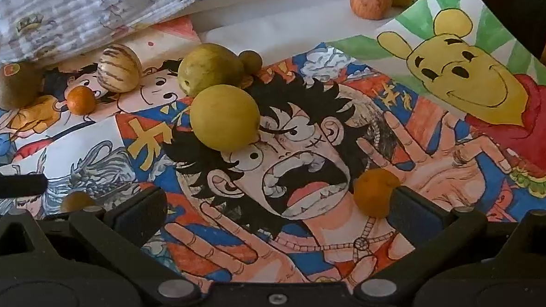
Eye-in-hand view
**Question:** Of the small orange fruit @ (x=80, y=99) and the yellow fruit @ (x=224, y=113), which is smaller once you account for perspective?
(A) the small orange fruit
(B) the yellow fruit
**Answer:** A

**Question:** Where is the small orange fruit @ (x=80, y=99) relative to the tan fruit @ (x=208, y=65) in the image, left or right?
(A) right
(B) left
**Answer:** B

**Question:** Which direction in the image, down or up, should the yellow fruit @ (x=224, y=113) be moved toward the tan fruit @ (x=208, y=65)?
(A) down
(B) up
**Answer:** B

**Question:** Given the yellow fruit @ (x=224, y=113), is the small orange fruit @ (x=80, y=99) left or right of it in the image?
(A) left
(B) right
**Answer:** A

